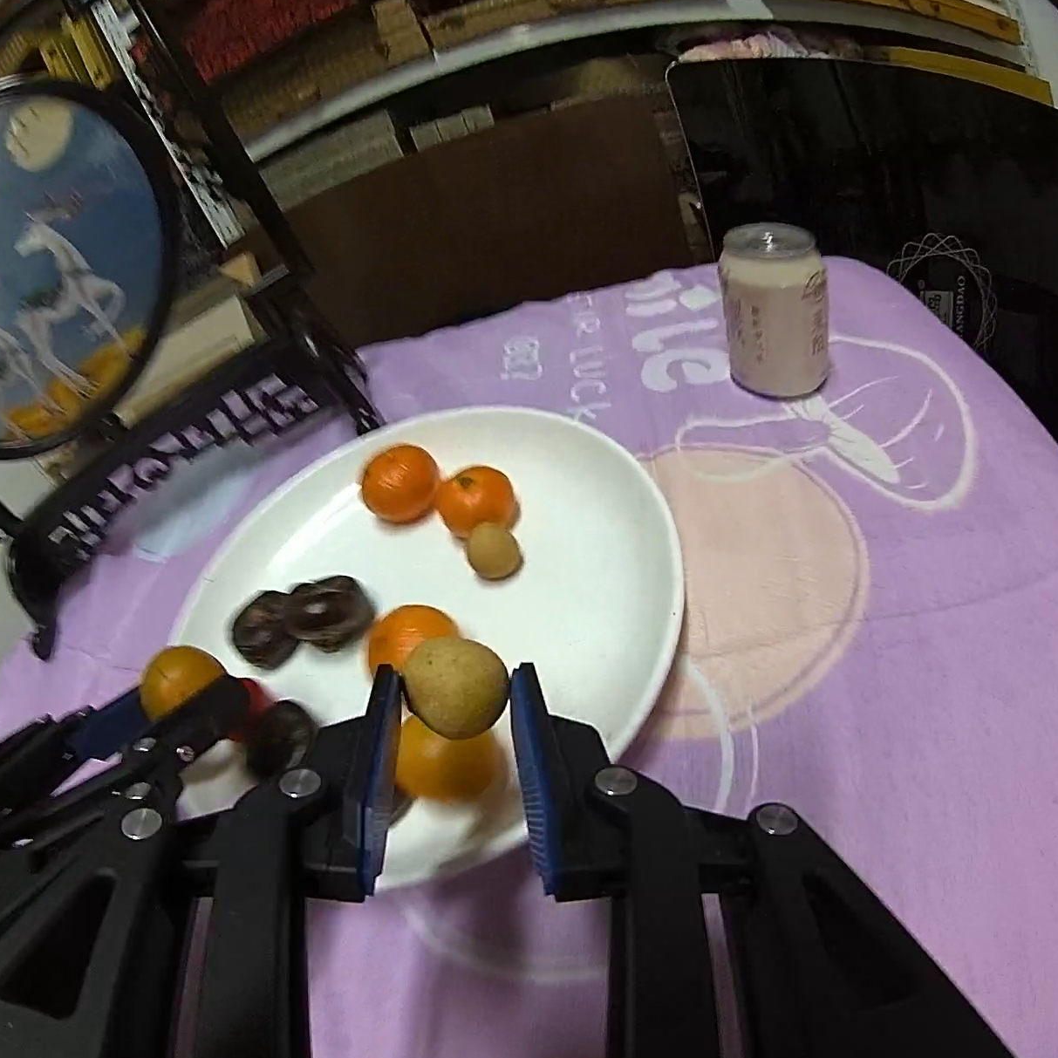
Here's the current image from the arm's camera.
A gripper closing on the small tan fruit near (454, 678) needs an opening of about 2.4 centimeters.
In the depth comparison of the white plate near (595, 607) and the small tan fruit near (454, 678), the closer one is the small tan fruit.
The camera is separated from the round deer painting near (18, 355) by 28.8 centimeters.
